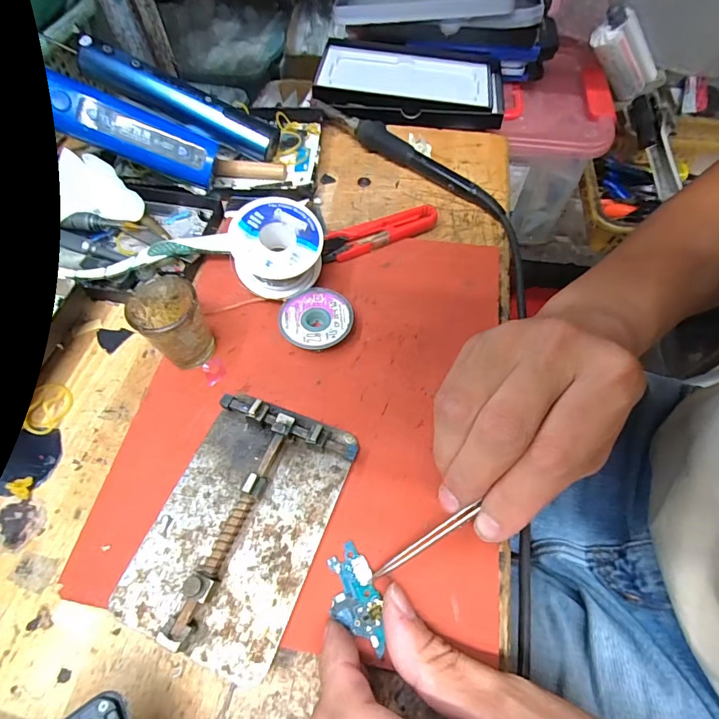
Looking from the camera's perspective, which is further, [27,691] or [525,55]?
[525,55]

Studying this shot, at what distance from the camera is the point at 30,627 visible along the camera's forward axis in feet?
0.626

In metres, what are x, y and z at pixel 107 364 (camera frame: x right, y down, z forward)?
(-0.157, 0.003, 0.260)

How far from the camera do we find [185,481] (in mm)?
215

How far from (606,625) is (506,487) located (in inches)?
8.39

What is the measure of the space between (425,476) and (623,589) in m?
0.222

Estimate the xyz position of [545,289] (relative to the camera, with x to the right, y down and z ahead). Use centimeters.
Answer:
(33.6, -12.7, 75.4)

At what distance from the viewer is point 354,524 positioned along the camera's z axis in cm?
20.7

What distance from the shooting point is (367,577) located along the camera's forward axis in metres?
0.192

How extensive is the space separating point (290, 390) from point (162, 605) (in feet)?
0.391

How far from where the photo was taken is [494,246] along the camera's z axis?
0.994 ft

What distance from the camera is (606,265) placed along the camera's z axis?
263 mm

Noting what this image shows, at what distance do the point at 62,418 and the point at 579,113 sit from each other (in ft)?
1.767

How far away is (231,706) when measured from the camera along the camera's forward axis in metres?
0.177

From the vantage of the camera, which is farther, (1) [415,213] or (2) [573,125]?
(2) [573,125]

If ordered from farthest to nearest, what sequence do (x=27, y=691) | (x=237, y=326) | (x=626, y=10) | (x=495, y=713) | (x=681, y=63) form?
(x=681, y=63) > (x=626, y=10) > (x=237, y=326) > (x=27, y=691) > (x=495, y=713)

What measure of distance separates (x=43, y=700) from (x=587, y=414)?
0.256 meters

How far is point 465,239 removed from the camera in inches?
12.18

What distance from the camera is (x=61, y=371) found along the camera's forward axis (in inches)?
10.08

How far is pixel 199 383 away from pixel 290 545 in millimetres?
108

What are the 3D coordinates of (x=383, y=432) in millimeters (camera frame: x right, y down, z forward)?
(13, 41, 231)

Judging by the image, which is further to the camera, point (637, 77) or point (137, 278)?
point (637, 77)

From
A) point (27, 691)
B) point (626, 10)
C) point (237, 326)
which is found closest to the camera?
point (27, 691)
